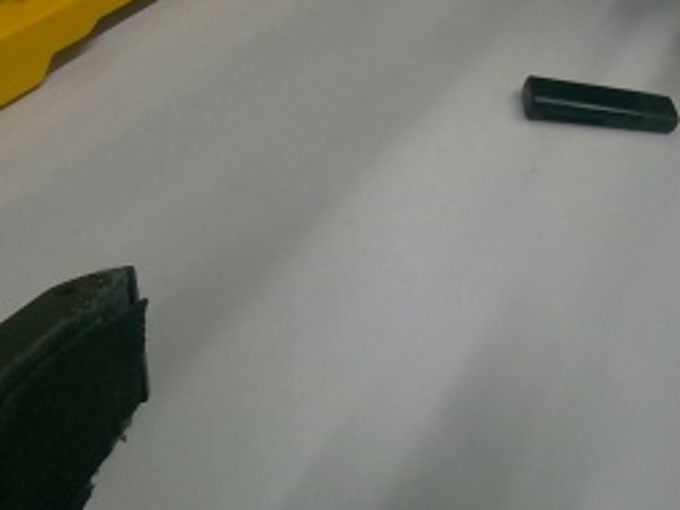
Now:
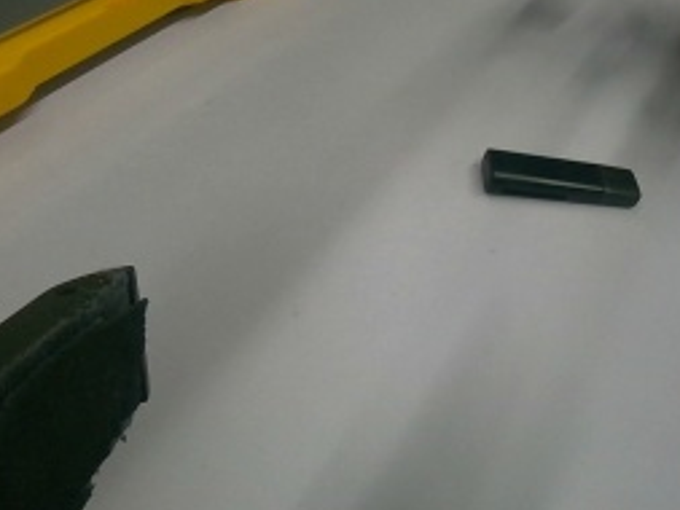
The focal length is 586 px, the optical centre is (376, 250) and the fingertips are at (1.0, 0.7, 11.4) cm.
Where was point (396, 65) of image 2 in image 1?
[434, 3]
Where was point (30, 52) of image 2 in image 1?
out of view
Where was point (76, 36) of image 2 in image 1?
out of view
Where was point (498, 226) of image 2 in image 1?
[538, 153]
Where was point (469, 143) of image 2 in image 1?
[508, 72]
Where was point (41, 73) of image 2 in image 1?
[104, 6]
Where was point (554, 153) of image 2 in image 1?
[594, 80]
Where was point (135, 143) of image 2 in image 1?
[192, 72]
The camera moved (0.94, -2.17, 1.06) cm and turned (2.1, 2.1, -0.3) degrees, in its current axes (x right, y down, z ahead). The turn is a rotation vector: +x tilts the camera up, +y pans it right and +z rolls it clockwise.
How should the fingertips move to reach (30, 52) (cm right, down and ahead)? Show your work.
In image 1: out of view, so can't triangulate
Estimated depth ~ 20.3 cm
Right of the camera = (x - centre x) * depth / focal length = (30 - 376) * 20.3 / 586 = -12.0 cm
Down from the camera = (y - centre y) * depth / focal length = (52 - 250) * 20.3 / 586 = -6.9 cm
Offset = (right, down, depth) - fingertips = (-12.0, -6.9, 20.3) - (1.0, 0.7, 11.4) = (-13.0, -7.6, 8.9) cm
Is that point where the fingertips would close? no
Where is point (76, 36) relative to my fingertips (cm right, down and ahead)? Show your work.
In image 1: out of view, so can't triangulate
Estimated depth ~ 21.8 cm
Right of the camera ~ -11.3 cm
Down from the camera ~ -8.1 cm
Offset = (right, down, depth) - fingertips = (-11.3, -8.1, 21.8) - (1.0, 0.7, 11.4) = (-12.3, -8.8, 10.4) cm
Is that point where the fingertips would close? no
